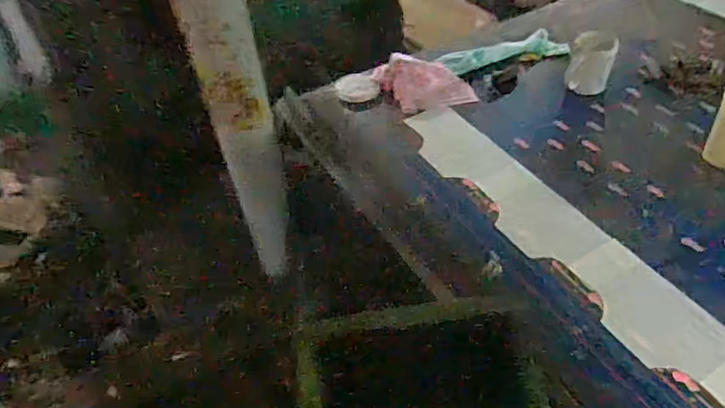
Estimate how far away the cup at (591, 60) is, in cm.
104.6
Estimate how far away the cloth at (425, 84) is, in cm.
110.3
